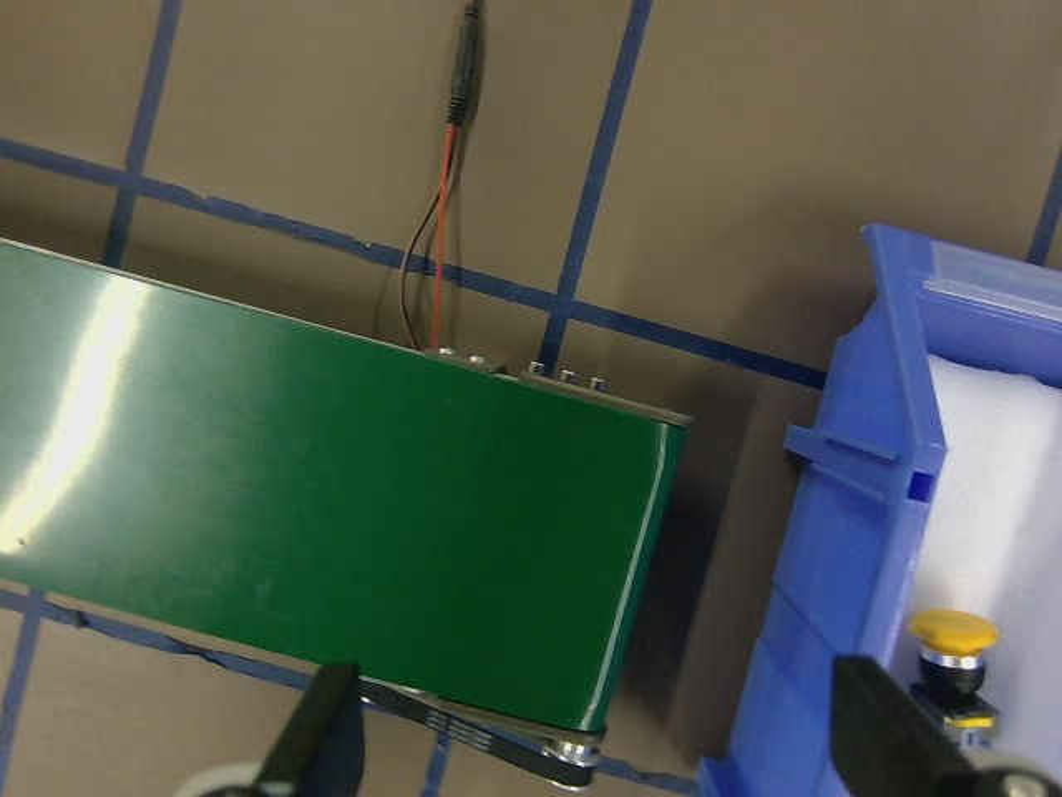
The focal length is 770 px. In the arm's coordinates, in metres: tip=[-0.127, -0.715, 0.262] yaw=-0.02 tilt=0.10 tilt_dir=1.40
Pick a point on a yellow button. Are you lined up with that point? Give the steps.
Yellow button: at (951, 658)
Going straight down, the gripper lands at: (559, 525)
Gap right in the image ≈ 0.184 m
Gap up in the image ≈ -0.070 m
Image right, in the arm's axes = (cos(yaw), sin(yaw)) = (cos(-0.02), sin(-0.02)) = (1.000, -0.020)
Image up, in the arm's axes = (-sin(yaw), cos(yaw)) = (0.020, 1.000)
Move = gap right × image right + gap up × image up = 0.184 × (1.000, -0.020) + (-0.070) × (0.020, 1.000) = (0.183, -0.074) m
New position = tip + move = (-0.127, -0.715) + (0.183, -0.074) = (0.056, -0.789) m
Length of the move = √(0.183² + (-0.074)²) = 0.197 m
Lined up (within 0.02 m)? 0.197 ≥ 0.02, so no
